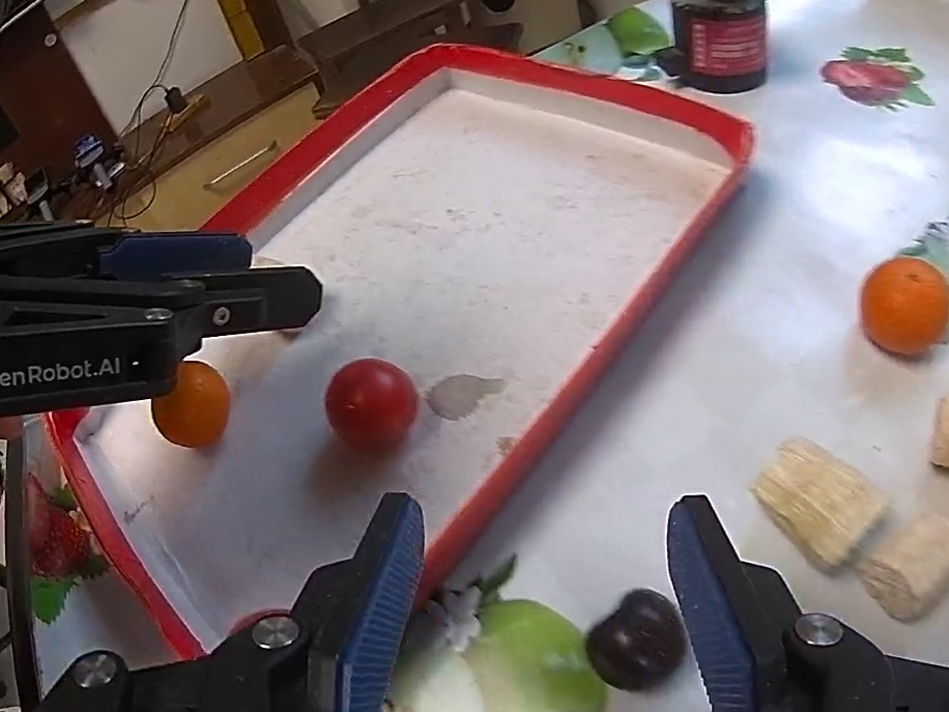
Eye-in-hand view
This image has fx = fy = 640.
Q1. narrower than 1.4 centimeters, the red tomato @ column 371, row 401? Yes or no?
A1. no

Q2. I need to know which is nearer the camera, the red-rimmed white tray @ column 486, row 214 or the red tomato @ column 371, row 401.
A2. the red tomato

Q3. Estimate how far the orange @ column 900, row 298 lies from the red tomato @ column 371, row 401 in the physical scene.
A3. 18.6 centimeters

